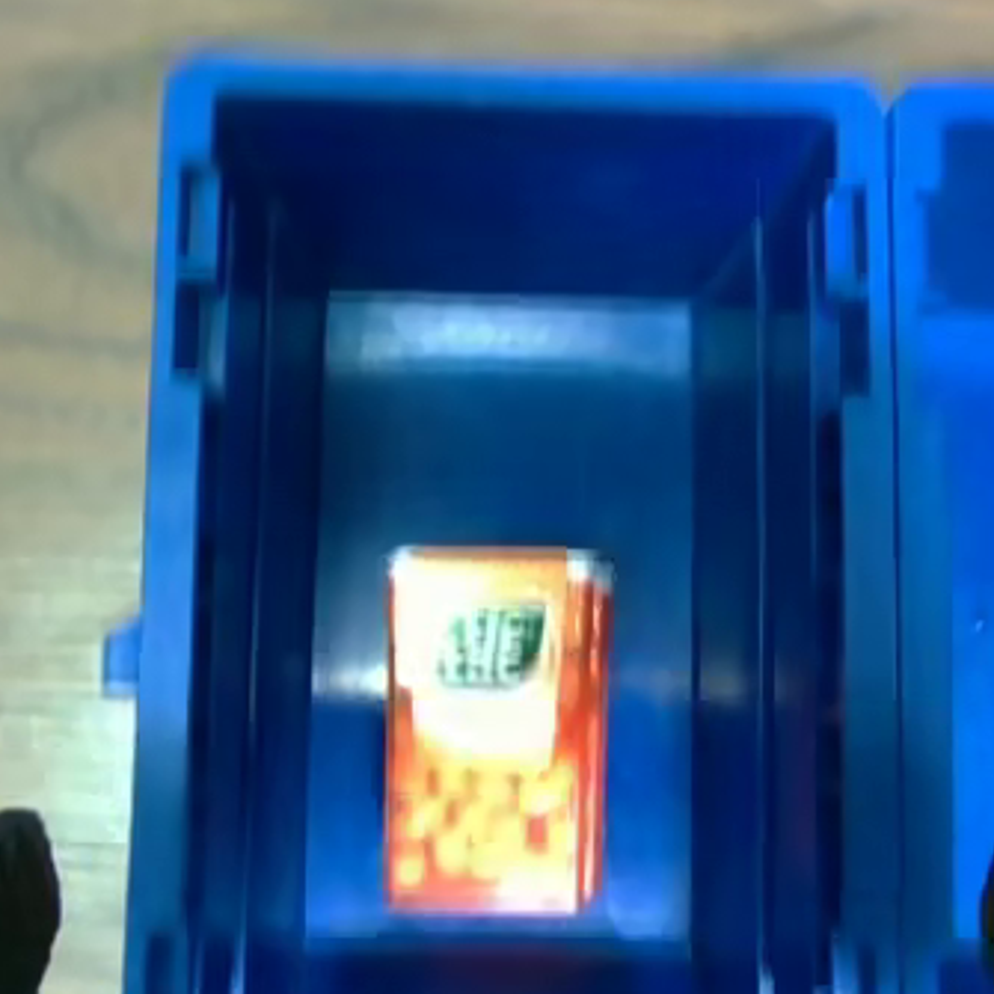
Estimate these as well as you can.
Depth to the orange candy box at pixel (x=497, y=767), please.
The depth is 15.8 cm.
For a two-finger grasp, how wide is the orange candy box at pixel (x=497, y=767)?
Roughly 3.6 cm.
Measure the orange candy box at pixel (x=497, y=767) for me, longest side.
That's around 6.0 cm.
